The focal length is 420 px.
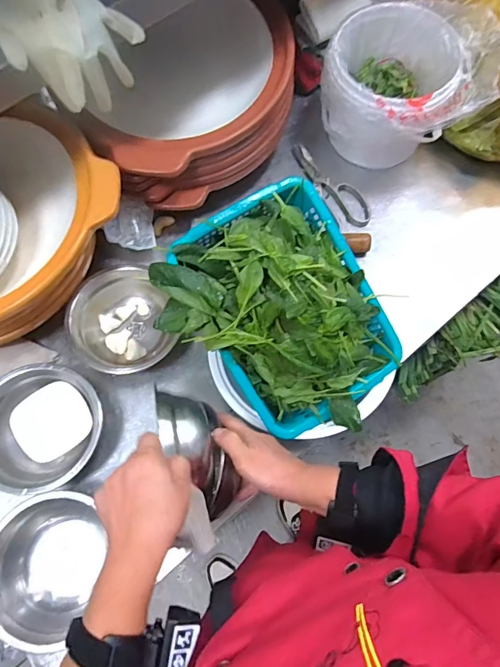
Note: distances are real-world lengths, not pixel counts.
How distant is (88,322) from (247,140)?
39.6 centimetres

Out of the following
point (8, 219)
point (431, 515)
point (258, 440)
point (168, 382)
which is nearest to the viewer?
point (431, 515)

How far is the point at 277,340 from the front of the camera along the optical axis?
517 mm

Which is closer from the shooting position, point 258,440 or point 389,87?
point 258,440

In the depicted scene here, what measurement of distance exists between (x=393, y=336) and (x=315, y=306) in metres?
0.145

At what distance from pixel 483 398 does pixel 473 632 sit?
151.3 centimetres

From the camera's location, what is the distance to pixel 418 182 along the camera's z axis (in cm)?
78.3

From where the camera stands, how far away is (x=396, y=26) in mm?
729

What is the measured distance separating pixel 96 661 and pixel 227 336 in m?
0.321

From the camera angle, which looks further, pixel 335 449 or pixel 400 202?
pixel 335 449

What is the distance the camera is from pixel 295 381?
53.6cm

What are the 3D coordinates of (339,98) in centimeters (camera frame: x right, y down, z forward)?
(14.3, -37.1, 68.6)

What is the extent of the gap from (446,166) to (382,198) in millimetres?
136

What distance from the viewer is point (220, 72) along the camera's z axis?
0.729 metres

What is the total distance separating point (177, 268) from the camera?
514mm

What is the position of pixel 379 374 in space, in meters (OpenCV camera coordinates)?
(0.176, 0.056, 0.570)

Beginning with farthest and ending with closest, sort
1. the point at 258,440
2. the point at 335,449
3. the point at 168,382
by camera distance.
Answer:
1. the point at 335,449
2. the point at 168,382
3. the point at 258,440

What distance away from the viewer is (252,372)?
1.775ft

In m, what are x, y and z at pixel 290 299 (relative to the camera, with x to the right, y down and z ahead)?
(0.047, -0.039, 0.493)

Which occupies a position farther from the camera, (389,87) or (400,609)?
(389,87)

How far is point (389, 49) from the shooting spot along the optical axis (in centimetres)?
76.6

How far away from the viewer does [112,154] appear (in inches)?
25.06

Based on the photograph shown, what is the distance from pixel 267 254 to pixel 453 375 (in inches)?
50.24
